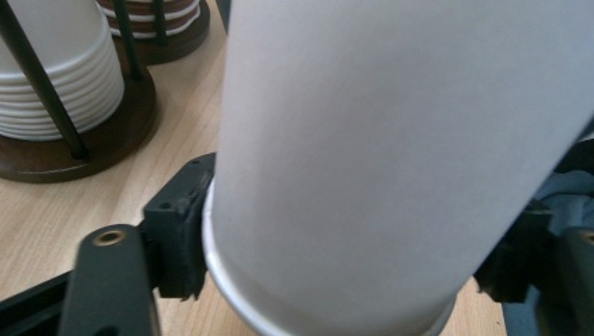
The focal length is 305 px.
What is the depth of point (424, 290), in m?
0.06
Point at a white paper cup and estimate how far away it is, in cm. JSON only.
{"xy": [392, 153], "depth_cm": 4.7}
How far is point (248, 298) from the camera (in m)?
0.07
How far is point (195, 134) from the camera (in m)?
0.20
